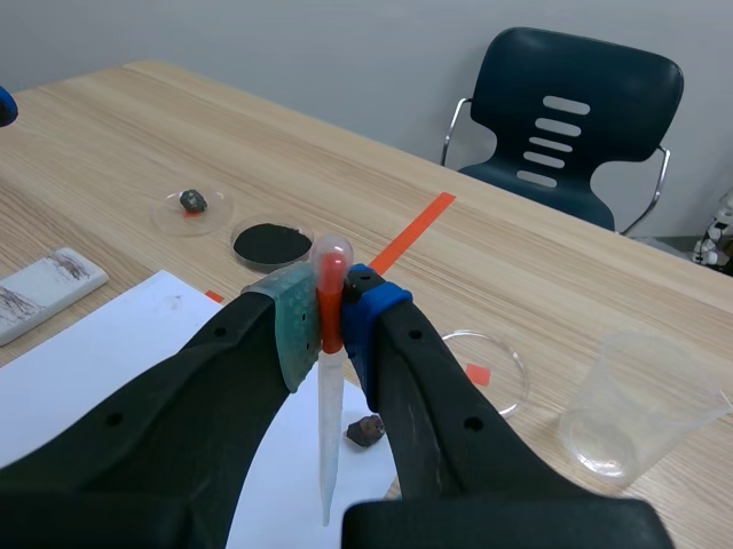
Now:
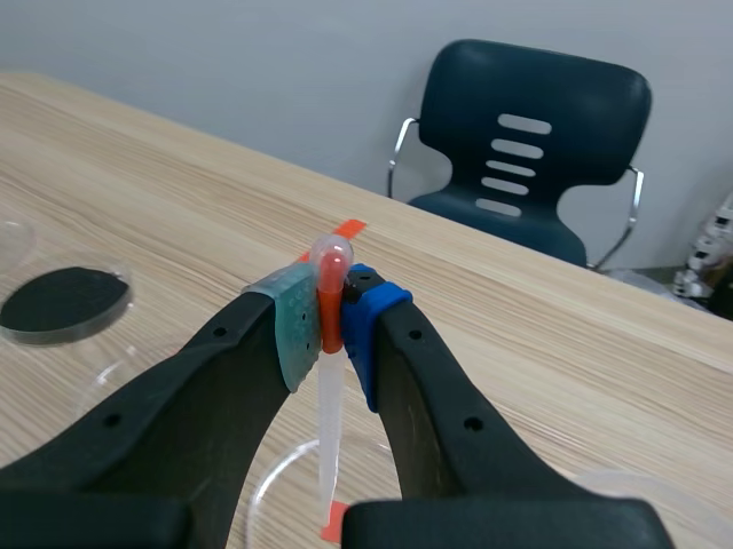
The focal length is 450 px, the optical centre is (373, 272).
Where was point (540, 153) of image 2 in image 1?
[578, 132]
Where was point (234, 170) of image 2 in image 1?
[348, 151]
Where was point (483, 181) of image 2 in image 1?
[525, 155]
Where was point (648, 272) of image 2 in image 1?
[670, 241]
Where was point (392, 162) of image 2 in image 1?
[447, 138]
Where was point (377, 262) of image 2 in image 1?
[466, 226]
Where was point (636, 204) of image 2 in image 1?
[661, 179]
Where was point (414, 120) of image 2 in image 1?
[466, 100]
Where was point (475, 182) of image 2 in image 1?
[518, 156]
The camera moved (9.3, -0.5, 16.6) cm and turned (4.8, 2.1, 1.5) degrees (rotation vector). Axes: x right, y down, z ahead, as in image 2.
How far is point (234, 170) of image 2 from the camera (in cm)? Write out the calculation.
Same point in image 1: (348, 151)
Lens distortion: small
Corrected for the turn = (348, 151) rotated by (-4.8, -2.1, -1.5) degrees = (329, 191)
Disparity in x = 329 - 234 = 95 px
Pixels from centre = 329 - 373 = -44 px
Depth = (focal length · move right - pixels from centre · move ahead) / disparity = (450 · 9.3 - (-44) · 16.6) / 95 = (4185 - (-730.4)) / 95 = 4915.4 / 95 = 51.7 cm
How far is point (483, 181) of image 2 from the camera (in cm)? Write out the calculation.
Same point in image 1: (525, 155)
Lens distortion: small
Corrected for the turn = (525, 155) rotated by (-4.8, -2.1, -1.5) degrees = (502, 192)
Disparity in x = 502 - 483 = 19 px
Pixels from centre = 502 - 373 = 129 px
Depth = (focal length · move right - pixels from centre · move ahead) / disparity = (450 · 9.3 - 129 · 16.6) / 19 = (4185 - 2141.4) / 19 = 2043.6 / 19 = 107.6 cm
